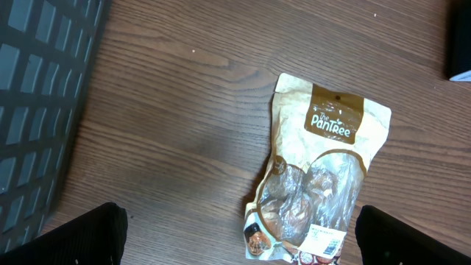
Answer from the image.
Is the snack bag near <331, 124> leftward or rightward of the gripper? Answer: Right, no doubt.
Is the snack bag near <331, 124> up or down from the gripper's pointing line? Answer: To aim directly at the snack bag near <331, 124>, the end effector must shift, in its own frame, down.
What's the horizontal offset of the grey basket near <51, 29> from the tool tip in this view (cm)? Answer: 13.4 centimetres left to line up with the grey basket near <51, 29>.
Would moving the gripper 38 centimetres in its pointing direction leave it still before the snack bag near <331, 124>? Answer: no
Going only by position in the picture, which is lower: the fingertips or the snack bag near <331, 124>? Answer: In the picture, the fingertips appear lower than the snack bag near <331, 124>.
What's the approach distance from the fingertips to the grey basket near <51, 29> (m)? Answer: 0.118 metres.
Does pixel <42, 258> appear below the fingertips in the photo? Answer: Yes.
